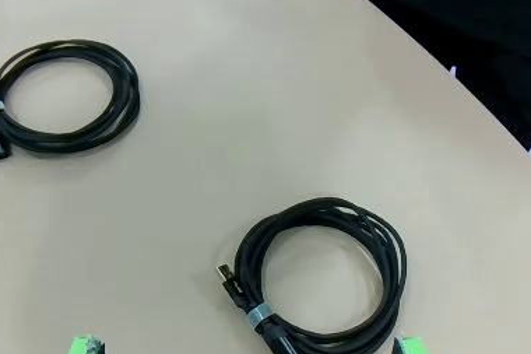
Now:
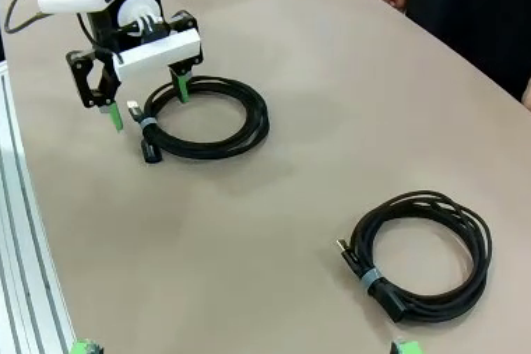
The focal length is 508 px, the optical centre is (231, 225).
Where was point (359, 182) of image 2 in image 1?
[247, 179]
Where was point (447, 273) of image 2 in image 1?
[352, 301]
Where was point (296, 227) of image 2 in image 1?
[168, 243]
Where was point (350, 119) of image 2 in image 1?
[238, 93]
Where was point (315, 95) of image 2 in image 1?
[197, 62]
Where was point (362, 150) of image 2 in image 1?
[252, 135]
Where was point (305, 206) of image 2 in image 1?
[179, 214]
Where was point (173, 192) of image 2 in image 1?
[24, 199]
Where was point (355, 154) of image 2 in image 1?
[243, 141]
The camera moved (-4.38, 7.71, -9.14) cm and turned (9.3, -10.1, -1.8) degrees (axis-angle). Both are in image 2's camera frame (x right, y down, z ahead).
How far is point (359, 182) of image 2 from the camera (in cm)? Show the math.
Match in image 1: (247, 179)
Lens distortion: small
With the camera's turn undone = (247, 179) rotated by (-9.3, 10.1, 1.8) degrees = (338, 264)
Shift in y = 264 − 182 = 82 px
Pixels from centre = 264 − 225 = 39 px
Depth = (focal length × move down − pixels from centre × move ahead) ÷ shift = (508 × 7.71 − 39 × (-9.14)) ÷ 82 = (3916.68 − (-356.46)) ÷ 82 = 4273.14 ÷ 82 = 52.1 cm
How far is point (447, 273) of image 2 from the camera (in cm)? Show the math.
Match in image 1: (352, 301)
Lens distortion: too large to triangulate
Estimated depth ≈ 44.1 cm
